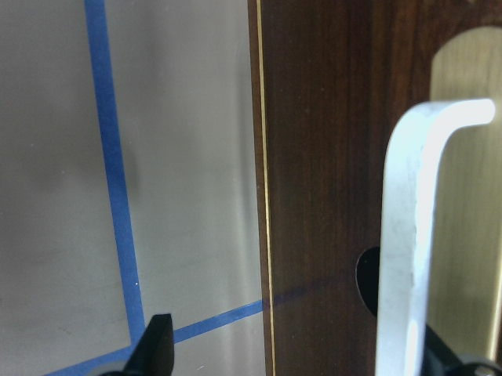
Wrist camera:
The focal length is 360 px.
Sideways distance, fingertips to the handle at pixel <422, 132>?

3.4 cm to the right

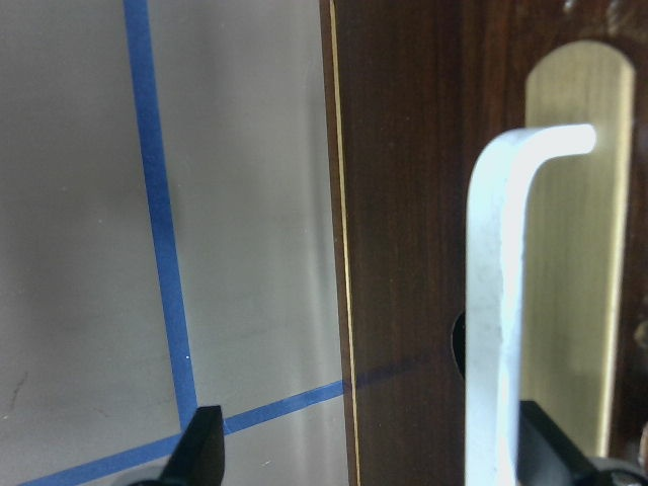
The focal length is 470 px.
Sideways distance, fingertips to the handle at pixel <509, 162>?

3.1 cm to the right

